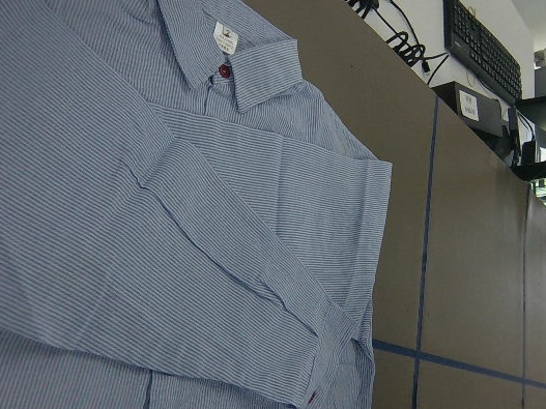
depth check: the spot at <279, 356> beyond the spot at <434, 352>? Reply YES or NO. NO
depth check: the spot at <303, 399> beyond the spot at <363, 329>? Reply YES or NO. NO
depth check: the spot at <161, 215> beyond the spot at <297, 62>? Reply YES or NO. NO
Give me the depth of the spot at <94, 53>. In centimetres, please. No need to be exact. Close to 36 cm.
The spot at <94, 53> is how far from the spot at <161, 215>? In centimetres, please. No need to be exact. Around 13 cm.
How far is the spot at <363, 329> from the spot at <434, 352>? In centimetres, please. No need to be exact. I get 19 cm.
